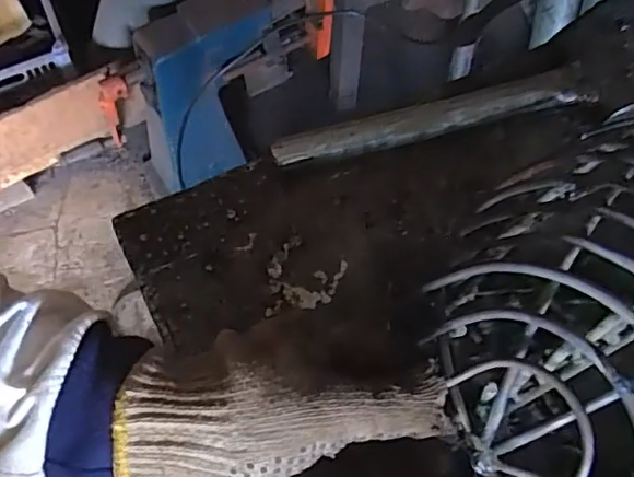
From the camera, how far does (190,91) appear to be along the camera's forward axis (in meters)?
1.16

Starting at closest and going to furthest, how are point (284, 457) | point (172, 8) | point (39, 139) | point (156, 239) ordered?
point (284, 457) < point (156, 239) < point (172, 8) < point (39, 139)

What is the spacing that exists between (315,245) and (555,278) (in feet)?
0.52

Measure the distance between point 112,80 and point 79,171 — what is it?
15.92 inches

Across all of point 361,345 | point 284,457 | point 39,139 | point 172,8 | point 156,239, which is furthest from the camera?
point 39,139

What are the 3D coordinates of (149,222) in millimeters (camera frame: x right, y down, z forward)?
(-101, -10, 376)

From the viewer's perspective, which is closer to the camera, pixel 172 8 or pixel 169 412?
pixel 169 412

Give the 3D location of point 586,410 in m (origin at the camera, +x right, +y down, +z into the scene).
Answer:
(0.104, 0.066, 0.241)

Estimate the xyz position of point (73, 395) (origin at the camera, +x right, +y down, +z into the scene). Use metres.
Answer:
(-0.094, 0.061, 0.243)

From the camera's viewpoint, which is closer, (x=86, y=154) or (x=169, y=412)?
(x=169, y=412)

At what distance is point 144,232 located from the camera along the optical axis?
37.4 centimetres

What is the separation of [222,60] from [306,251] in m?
0.85

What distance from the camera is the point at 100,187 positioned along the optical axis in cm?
143.9

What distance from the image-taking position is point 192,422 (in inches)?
9.74

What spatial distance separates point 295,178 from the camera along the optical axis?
399 mm

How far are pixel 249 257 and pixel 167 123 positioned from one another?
0.87m

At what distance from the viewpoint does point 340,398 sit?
0.26 meters

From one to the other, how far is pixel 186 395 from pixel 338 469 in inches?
4.60

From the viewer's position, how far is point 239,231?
0.38 metres

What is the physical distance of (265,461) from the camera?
0.25m

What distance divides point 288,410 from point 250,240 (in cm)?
15.2

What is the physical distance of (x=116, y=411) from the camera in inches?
9.51
